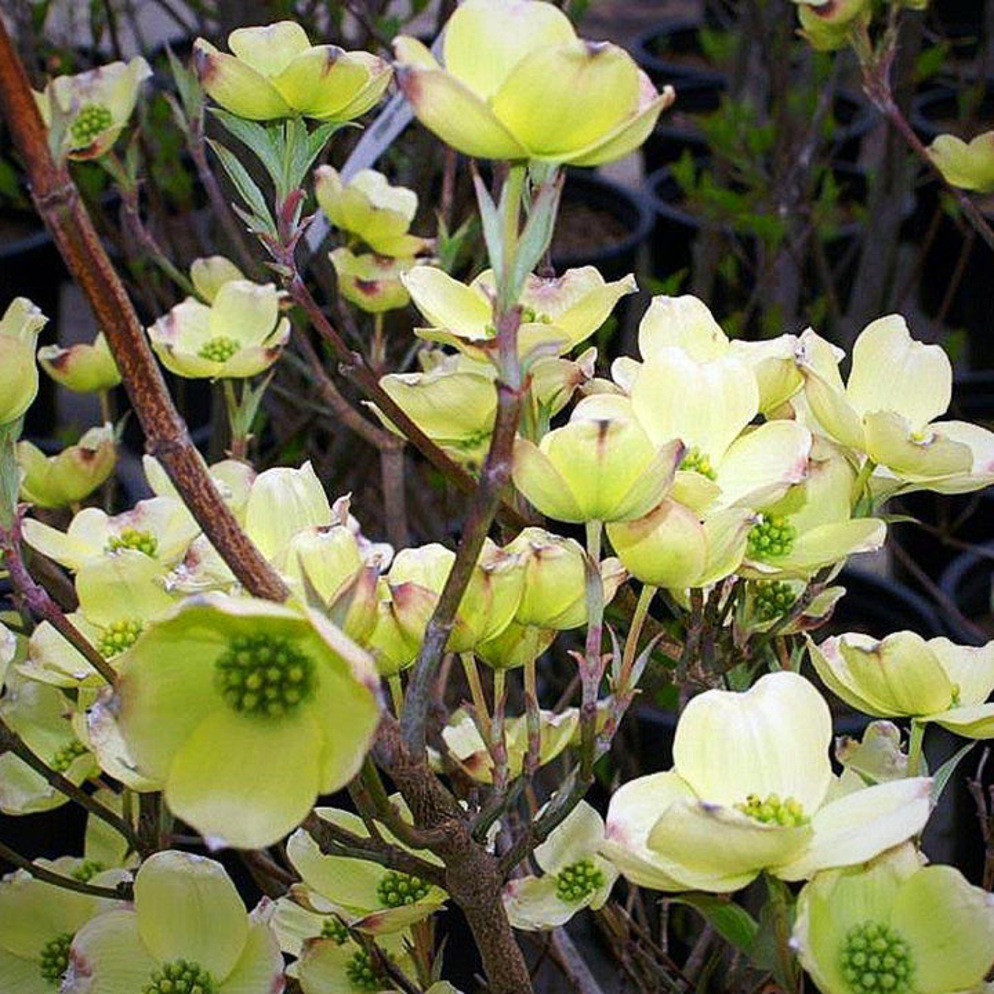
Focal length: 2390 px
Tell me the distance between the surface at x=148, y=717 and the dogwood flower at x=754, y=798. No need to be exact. 0.13 m
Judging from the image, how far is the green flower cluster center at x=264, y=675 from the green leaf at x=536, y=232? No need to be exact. 0.10 m
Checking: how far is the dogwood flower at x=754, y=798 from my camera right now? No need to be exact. 0.50 m
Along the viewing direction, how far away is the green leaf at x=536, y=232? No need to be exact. 0.46 m
